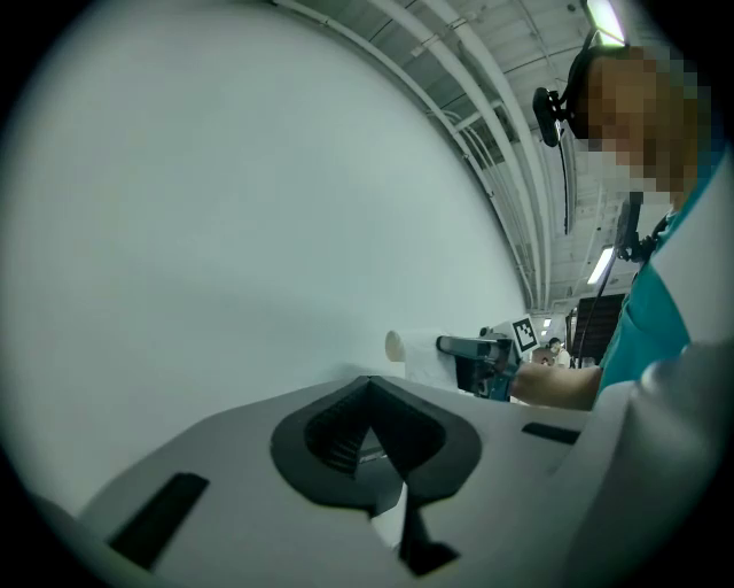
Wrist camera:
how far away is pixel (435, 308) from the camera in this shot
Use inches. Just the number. 18.9
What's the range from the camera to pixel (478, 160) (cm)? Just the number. 95.0
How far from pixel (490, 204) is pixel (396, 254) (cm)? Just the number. 150.3
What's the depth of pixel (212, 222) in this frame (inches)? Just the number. 6.8
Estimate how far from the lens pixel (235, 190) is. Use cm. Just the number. 19.1
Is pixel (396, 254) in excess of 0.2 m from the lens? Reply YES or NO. YES
